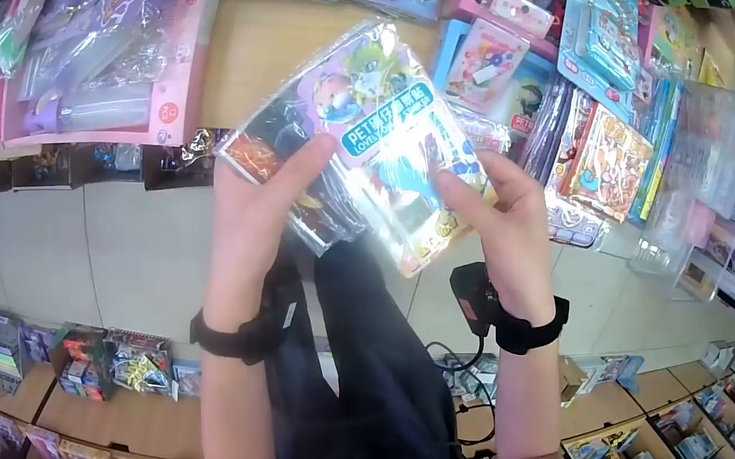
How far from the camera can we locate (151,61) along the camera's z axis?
200 millimetres

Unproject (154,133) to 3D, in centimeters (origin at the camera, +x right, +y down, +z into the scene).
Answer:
(-16.5, -8.1, 23.0)

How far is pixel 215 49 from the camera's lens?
0.832 feet

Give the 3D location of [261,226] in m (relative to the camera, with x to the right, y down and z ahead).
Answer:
(-0.058, -0.003, 0.186)

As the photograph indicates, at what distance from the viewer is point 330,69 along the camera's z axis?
7.47 inches

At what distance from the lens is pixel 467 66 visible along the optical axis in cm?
27.6

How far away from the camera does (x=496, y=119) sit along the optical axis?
0.318 metres

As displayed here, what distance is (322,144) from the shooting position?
0.190m

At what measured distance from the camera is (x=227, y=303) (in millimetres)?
209

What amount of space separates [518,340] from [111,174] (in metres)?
0.967

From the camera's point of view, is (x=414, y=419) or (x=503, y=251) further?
(x=414, y=419)

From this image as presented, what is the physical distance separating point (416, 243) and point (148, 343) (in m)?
1.197

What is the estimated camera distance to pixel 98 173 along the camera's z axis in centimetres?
74.1

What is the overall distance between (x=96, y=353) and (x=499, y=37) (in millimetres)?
1388

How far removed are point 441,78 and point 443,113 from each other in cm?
7.3

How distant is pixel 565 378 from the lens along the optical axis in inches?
53.36

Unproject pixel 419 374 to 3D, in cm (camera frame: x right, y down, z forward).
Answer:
(8.4, 23.5, 53.2)

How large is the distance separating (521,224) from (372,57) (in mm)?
142

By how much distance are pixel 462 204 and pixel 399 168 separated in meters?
0.047
